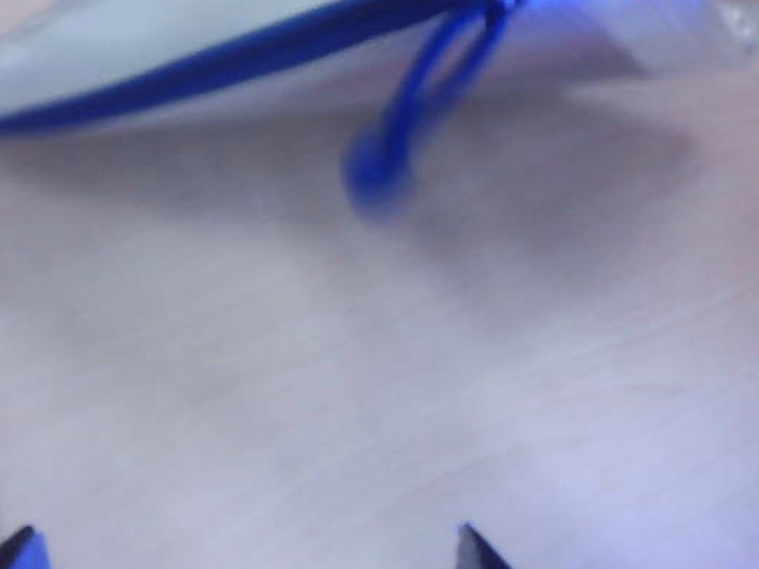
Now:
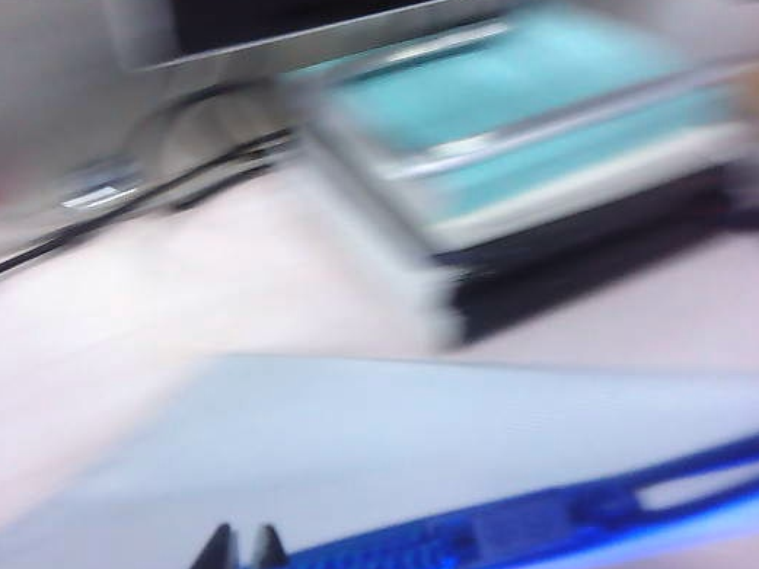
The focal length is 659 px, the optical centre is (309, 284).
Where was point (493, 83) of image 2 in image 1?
out of view
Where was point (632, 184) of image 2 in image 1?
out of view
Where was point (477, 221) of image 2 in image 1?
out of view
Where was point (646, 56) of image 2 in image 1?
out of view
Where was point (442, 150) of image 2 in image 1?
out of view
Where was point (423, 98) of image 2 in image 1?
out of view
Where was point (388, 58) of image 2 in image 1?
out of view
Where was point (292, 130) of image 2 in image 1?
out of view
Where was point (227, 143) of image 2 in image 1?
out of view
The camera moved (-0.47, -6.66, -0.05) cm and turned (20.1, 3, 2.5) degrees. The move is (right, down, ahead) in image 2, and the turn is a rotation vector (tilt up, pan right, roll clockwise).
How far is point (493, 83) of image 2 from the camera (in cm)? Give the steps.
Match in image 1: out of view, so can't triangulate
Depth ≈ 45.7 cm
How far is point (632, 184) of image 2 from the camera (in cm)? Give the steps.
Match in image 1: out of view, so can't triangulate
Depth ≈ 44.1 cm
